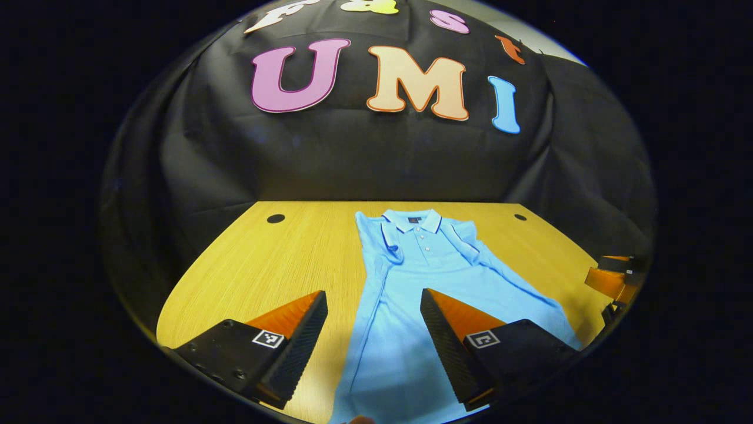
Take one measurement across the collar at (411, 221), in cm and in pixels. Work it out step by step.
Physical span ≈ 14.5 cm
Opposite edges: (387, 221), (440, 221)
Span in pixels = 440 - 387 = 53 px
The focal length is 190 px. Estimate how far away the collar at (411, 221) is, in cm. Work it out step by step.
Distance from the camera = focal length · physical span / span in pixels = 190 · 14.5 / 53 = 52.0 cm
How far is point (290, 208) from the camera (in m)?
0.522
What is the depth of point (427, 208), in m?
0.576
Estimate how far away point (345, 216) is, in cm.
50.4
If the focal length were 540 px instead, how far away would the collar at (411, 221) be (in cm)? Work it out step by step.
Distance from the camera = focal length · physical span / span in pixels = 540 · 14.5 / 53 = 147.7 cm
